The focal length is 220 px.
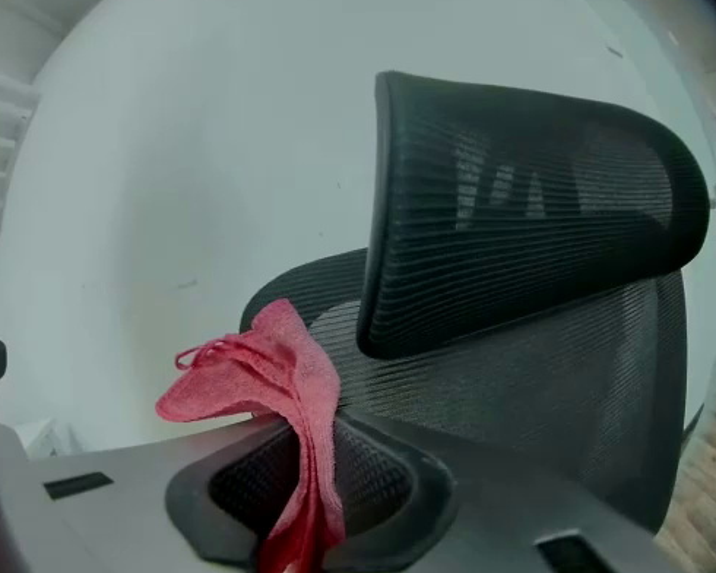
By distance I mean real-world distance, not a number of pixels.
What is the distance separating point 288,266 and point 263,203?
79 mm

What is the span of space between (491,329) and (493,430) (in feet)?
0.24

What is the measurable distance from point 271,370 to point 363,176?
21.4 centimetres

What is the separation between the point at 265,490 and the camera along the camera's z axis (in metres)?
0.06

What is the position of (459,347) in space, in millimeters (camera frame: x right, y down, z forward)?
(69, 40, 143)

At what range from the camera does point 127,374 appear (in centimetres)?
22.9

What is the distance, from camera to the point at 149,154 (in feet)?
0.71

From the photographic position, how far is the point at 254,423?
0.256ft

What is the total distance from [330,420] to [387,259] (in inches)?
2.91

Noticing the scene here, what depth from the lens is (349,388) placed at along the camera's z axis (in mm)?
145

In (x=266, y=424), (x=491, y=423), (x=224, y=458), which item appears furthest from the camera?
(x=491, y=423)

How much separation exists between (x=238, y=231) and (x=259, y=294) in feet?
0.41

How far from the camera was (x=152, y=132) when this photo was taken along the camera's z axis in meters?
0.21

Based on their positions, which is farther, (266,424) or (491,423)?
(491,423)

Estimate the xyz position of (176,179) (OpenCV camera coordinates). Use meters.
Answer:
(-0.238, -0.153, 0.222)

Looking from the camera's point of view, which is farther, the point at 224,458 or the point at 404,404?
the point at 404,404

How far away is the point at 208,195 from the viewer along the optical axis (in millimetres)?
225

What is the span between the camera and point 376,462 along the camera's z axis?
0.221ft

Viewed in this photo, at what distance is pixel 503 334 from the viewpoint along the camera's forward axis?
0.14 metres

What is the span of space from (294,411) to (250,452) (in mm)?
29

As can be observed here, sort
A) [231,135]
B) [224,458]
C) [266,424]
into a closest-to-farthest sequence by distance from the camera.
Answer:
[224,458], [266,424], [231,135]

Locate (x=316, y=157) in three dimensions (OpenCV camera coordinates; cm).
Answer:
(-4.2, -14.5, 22.7)

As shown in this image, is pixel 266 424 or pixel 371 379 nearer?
pixel 266 424
